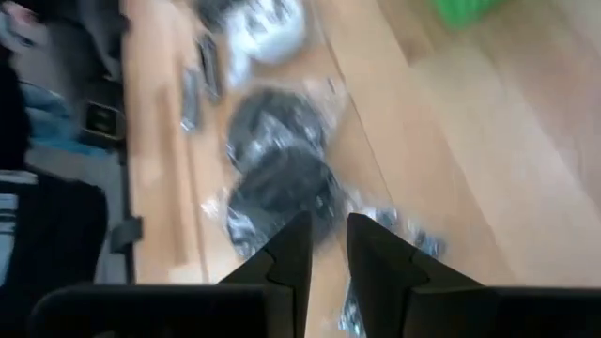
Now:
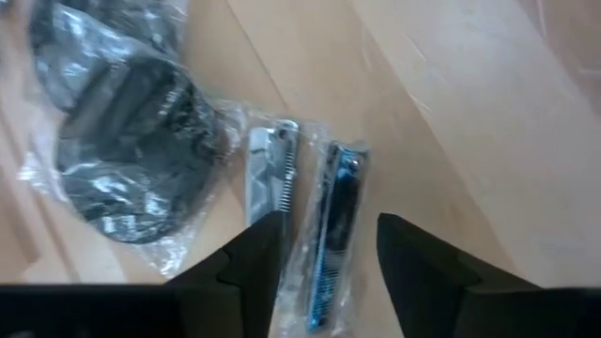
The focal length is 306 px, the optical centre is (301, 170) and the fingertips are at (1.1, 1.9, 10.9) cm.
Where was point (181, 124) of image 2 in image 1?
[318, 196]
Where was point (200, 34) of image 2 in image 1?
[341, 142]
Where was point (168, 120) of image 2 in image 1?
[310, 192]
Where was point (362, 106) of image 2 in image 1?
[445, 210]
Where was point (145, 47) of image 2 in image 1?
[304, 143]
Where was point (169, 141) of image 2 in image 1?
[305, 205]
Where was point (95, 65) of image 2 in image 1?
[271, 149]
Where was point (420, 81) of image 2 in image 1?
[490, 203]
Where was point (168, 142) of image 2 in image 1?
[305, 205]
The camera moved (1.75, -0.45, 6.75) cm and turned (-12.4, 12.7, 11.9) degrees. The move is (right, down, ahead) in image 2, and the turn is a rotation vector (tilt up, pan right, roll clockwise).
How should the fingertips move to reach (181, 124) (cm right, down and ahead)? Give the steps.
Match in image 1: (318, 196)
Lens distortion: small
Corrected for the turn = (318, 196) rotated by (12.4, -12.7, -11.9) degrees = (248, 133)
Disparity in x = 248 - 181 = 67 px
Pixels from centre = 248 - 301 = -53 px
Depth = (focal length × move right - pixels from centre × move ahead) / disparity = (306 × 1.75 - (-53) × 6.75) / 67 = (535.5 - (-357.75)) / 67 = 893.25 / 67 = 13.3 cm
Right of the camera = (x - centre x) × depth / focal length = (181 - 301) × 13.3 / 306 = -5.2 cm
Down from the camera = (y - centre y) × depth / focal length = (124 - 170) × 13.3 / 306 = -2.0 cm
Offset = (right, down, depth) - fingertips = (-5.2, -2.0, 13.3) - (1.1, 1.9, 10.9) = (-6.3, -3.9, 2.4) cm
Between the fingers? no
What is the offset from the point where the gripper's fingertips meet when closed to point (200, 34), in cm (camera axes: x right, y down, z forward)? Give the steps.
Match in image 1: (341, 142)
Lens distortion: small
Corrected for the turn = (341, 142) rotated by (12.4, -12.7, -11.9) degrees = (259, 72)
Disparity in x = 259 - 200 = 59 px
Pixels from centre = 259 - 301 = -42 px
Depth = (focal length × move right - pixels from centre × move ahead) / disparity = (306 × 1.75 - (-42) × 6.75) / 59 = (535.5 - (-283.5)) / 59 = 819 / 59 = 13.9 cm
Right of the camera = (x - centre x) × depth / focal length = (200 - 301) × 13.9 / 306 = -4.6 cm
Down from the camera = (y - centre y) × depth / focal length = (34 - 170) × 13.9 / 306 = -6.2 cm
Offset = (right, down, depth) - fingertips = (-4.6, -6.2, 13.9) - (1.1, 1.9, 10.9) = (-5.7, -8.1, 3.0) cm
Between the fingers? no
